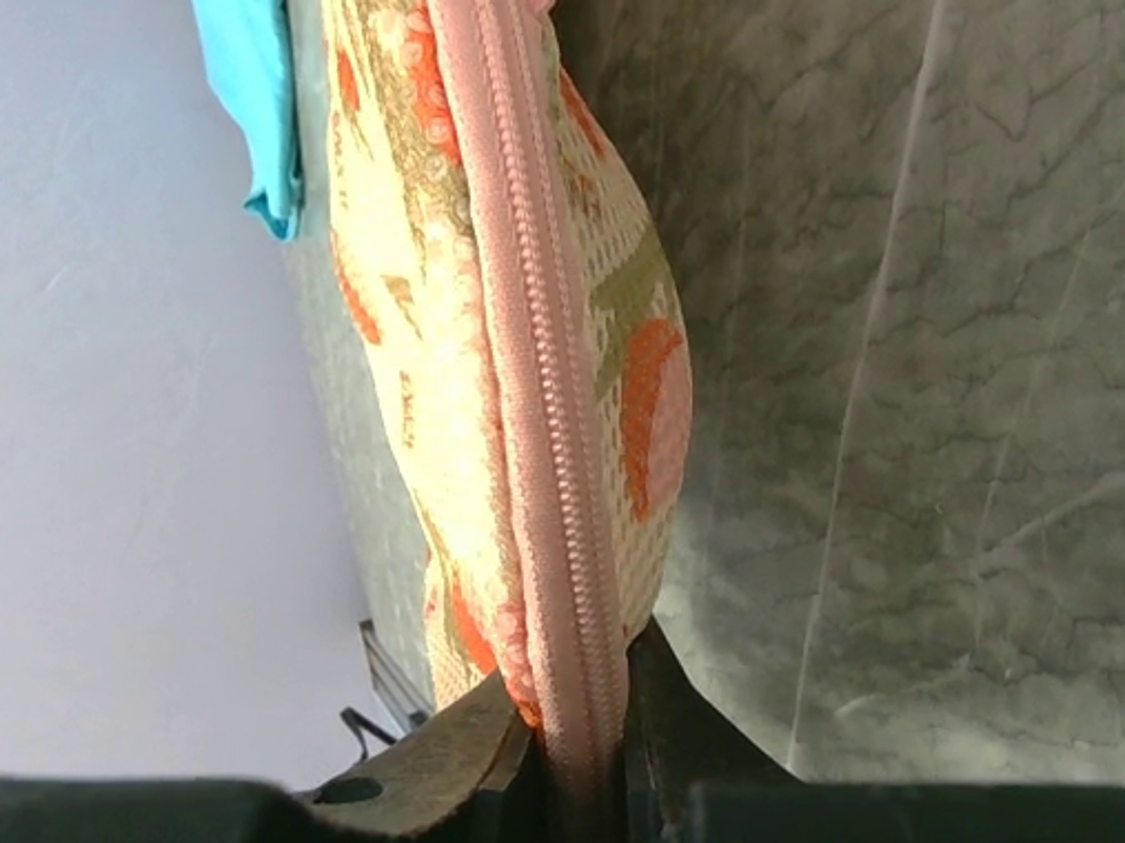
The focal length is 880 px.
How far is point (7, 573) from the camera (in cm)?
68.7
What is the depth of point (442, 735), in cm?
9.1
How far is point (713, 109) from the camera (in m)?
0.178
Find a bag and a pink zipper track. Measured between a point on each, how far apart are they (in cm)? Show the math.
Bag: pixel (502, 267), depth ≈ 9.6 cm
Pink zipper track: pixel (487, 29), depth ≈ 9.6 cm
Offset across the image ≈ 2.6 cm
Depth offset = 9.6 - 9.6 = 0.0 cm
Total distance = √(offset across the image² + depth offset²) = √(2.6² + 0.0²) = 2.6 cm
